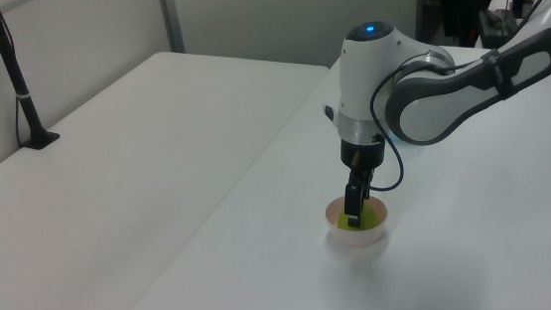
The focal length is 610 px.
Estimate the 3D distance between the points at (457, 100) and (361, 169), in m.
0.236
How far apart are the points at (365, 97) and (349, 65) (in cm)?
5.5
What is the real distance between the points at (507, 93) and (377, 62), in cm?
19.0
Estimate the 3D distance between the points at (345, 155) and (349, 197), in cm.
6.9
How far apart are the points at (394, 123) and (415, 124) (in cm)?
3.3
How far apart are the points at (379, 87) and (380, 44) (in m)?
0.067
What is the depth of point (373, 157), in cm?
99.1
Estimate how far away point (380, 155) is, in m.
1.000
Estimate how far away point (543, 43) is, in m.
0.769
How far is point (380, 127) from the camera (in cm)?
95.0
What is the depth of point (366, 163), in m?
0.994
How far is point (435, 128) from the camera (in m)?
0.828
